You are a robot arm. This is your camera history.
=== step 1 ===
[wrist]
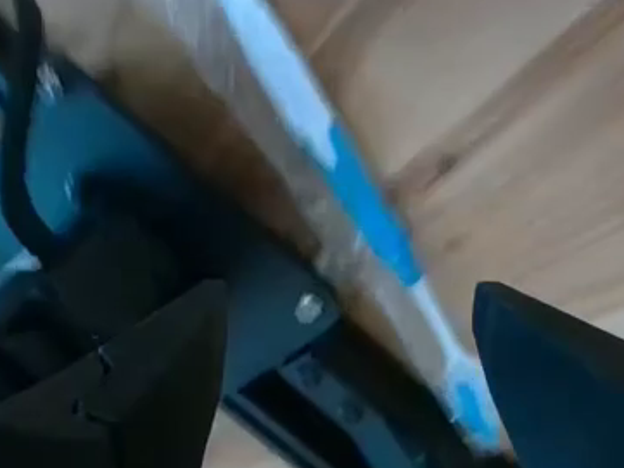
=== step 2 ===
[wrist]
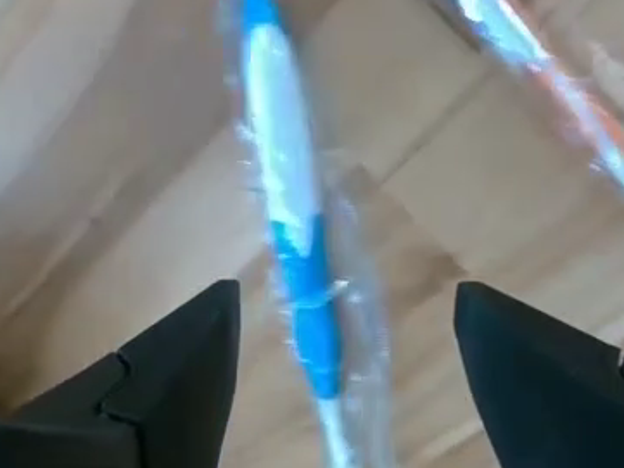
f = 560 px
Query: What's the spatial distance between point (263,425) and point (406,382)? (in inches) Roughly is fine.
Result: 2 in
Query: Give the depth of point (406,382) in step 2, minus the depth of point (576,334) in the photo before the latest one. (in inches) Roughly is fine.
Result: 3 in
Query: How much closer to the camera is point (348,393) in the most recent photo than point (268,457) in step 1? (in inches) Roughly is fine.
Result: 3 in
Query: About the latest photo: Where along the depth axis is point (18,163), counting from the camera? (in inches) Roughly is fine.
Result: 6 in
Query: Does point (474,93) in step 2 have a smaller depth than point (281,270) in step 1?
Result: Yes
